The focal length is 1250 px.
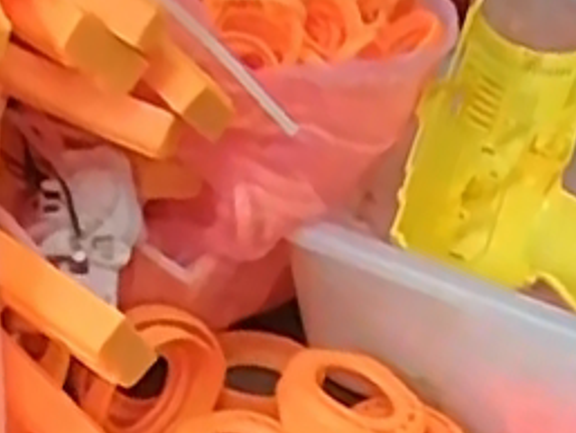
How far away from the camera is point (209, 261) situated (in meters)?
0.49

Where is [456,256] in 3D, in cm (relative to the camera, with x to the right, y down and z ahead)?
(6.9, 1.7, 51.6)

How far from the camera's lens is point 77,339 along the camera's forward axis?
1.255ft

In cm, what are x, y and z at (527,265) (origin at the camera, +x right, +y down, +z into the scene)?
(9.8, 2.0, 51.2)

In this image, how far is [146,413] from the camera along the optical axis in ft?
1.63

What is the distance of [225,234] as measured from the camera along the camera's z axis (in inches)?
19.03

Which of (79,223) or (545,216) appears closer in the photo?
(79,223)

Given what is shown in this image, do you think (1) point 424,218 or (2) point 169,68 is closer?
(2) point 169,68

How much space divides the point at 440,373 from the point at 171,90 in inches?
6.63

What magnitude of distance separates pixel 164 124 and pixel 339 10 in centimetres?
12.0

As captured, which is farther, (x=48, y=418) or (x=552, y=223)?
(x=552, y=223)

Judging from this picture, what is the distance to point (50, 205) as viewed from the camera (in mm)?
461

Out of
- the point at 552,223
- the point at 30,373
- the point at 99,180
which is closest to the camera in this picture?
the point at 30,373

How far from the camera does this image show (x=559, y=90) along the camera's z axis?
54.8 cm

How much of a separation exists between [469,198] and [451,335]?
0.225 ft

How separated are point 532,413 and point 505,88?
148 mm

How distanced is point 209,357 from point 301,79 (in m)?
0.11

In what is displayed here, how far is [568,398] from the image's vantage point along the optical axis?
467 mm

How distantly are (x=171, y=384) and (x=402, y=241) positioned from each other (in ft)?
0.35

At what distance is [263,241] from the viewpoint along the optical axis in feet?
1.59

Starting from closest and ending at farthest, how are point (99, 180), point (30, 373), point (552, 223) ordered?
point (30, 373) → point (99, 180) → point (552, 223)

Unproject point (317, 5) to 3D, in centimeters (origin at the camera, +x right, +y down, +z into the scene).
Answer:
(1.2, -8.7, 51.3)

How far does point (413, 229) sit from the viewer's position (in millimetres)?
505
